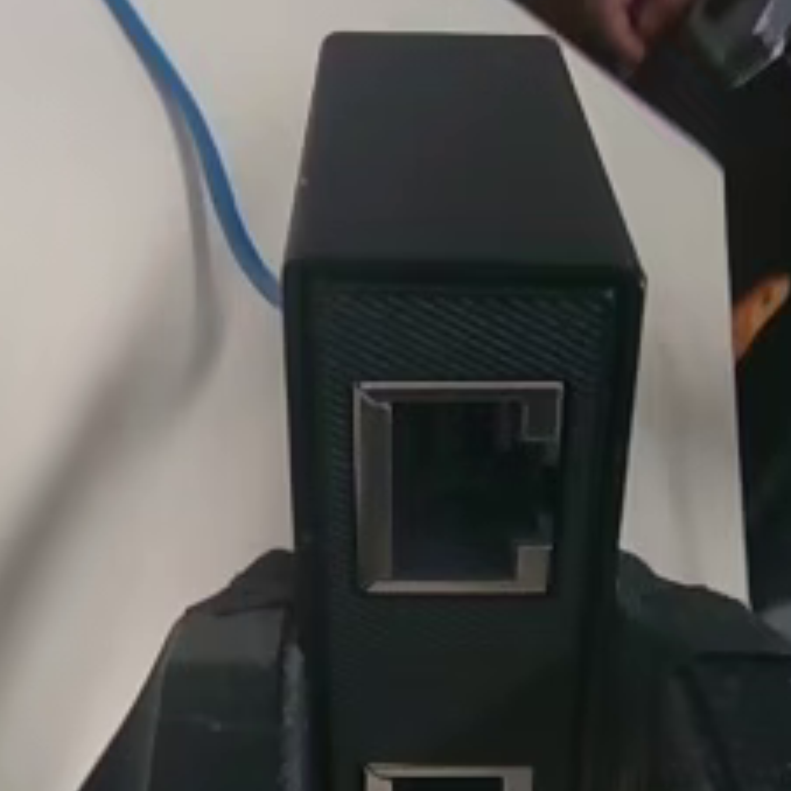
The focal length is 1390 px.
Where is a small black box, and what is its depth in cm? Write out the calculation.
Location: (456, 551)
Edge pixels: (295, 504), (617, 504)
Size in pixels = 617 − 295 = 322 px
True size ≈ 1.9 cm
Depth = focal length × true size ÷ size in pixels = 1390 × 1.9 ÷ 322 = 8.2 cm
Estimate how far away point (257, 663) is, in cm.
7.9
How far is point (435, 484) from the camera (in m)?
0.080
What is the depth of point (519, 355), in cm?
7.7
